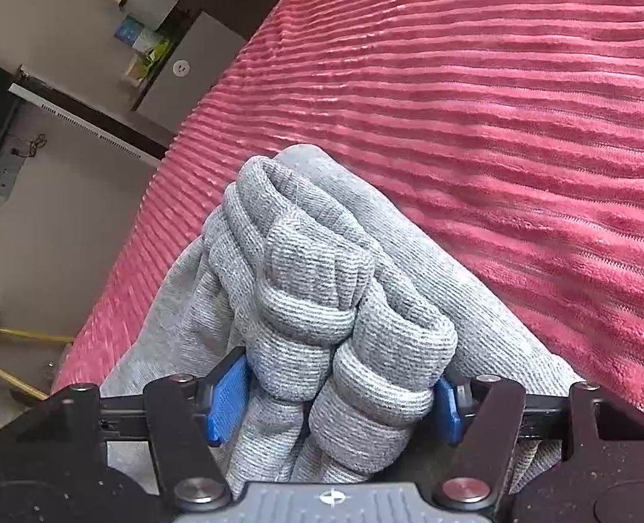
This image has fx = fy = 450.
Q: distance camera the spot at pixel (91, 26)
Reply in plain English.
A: The z-distance from the camera to the spot at pixel (91, 26) is 146.1 cm.
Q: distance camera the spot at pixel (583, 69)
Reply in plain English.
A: The z-distance from the camera to the spot at pixel (583, 69) is 18.3 cm.
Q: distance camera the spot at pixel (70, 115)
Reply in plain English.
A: The z-distance from the camera to the spot at pixel (70, 115) is 140.7 cm.
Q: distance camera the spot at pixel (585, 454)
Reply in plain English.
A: The z-distance from the camera to the spot at pixel (585, 454) is 6.0 cm.
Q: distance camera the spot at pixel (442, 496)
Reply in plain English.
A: The z-distance from the camera to the spot at pixel (442, 496) is 5.7 cm.
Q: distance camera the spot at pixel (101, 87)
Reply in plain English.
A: The z-distance from the camera to the spot at pixel (101, 87) is 159.2 cm.
